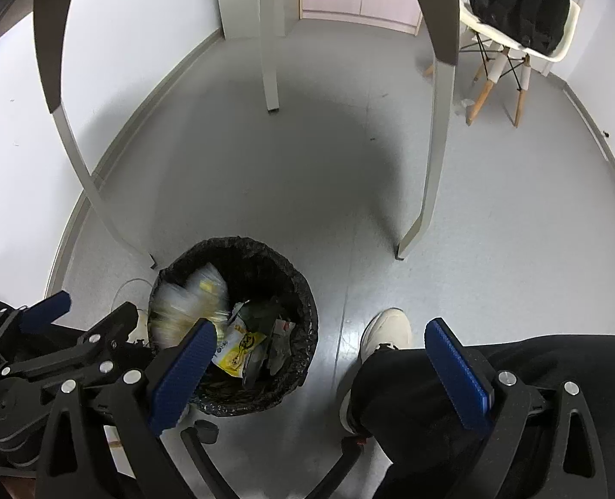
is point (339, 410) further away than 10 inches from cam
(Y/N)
Y

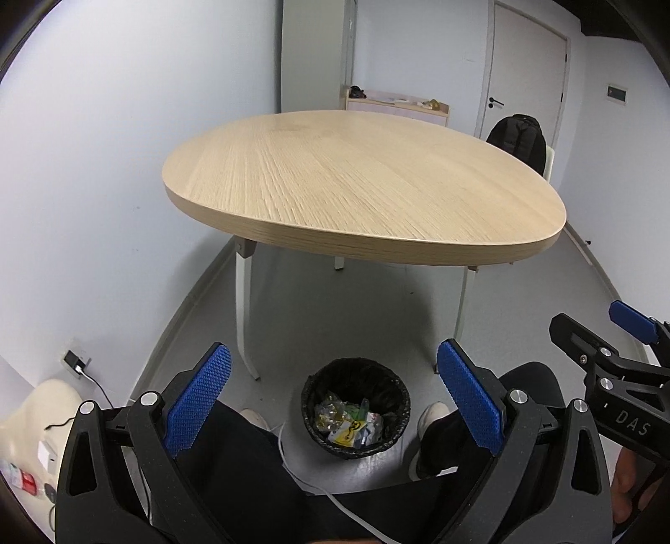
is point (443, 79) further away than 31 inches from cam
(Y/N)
Y

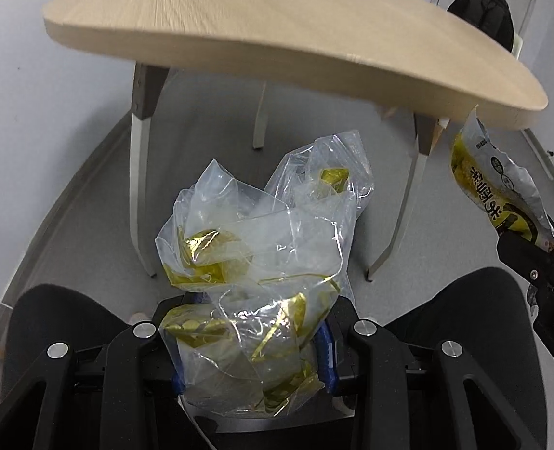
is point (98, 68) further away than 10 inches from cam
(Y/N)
Y

